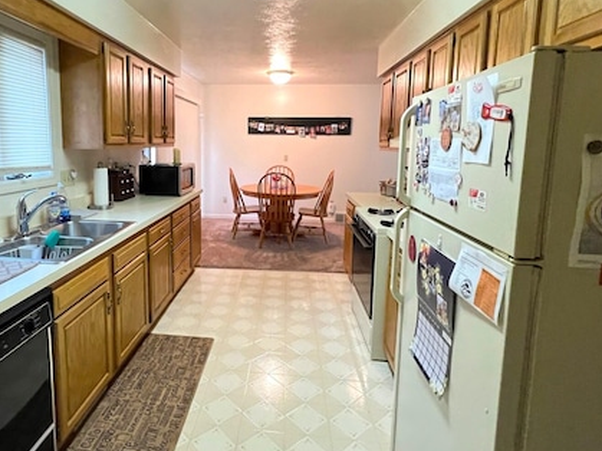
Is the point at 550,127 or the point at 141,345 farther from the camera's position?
the point at 141,345

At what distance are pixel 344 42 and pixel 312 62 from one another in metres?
1.02

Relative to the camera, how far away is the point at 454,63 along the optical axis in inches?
91.5

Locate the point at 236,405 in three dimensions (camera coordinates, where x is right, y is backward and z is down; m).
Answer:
(-0.38, -2.17, 0.98)

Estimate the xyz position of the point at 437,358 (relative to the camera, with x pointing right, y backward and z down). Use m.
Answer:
(0.42, -1.36, 0.42)

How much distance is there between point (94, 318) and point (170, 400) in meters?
0.65

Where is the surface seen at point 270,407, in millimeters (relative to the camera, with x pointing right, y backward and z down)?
(-194, -2191, 986)

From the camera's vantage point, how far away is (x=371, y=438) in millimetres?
2061

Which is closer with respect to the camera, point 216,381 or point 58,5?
point 58,5

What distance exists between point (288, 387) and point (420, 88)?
7.37ft

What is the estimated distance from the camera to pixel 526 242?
3.21 feet

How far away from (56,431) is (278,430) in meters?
1.04

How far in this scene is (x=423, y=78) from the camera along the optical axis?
2819mm

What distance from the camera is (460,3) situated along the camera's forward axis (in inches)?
84.3

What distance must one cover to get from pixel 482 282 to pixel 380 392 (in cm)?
157

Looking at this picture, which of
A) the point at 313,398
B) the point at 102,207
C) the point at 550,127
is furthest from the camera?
the point at 102,207

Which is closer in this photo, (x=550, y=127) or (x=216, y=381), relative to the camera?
(x=550, y=127)

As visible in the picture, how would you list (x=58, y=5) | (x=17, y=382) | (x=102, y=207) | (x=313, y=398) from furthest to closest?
1. (x=102, y=207)
2. (x=313, y=398)
3. (x=58, y=5)
4. (x=17, y=382)

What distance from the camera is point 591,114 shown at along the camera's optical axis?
3.05 ft

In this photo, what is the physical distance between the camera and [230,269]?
4.33 meters

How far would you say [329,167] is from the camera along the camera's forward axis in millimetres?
6814

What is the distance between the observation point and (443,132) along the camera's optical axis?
4.23 feet

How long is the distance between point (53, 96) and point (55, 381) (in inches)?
74.2
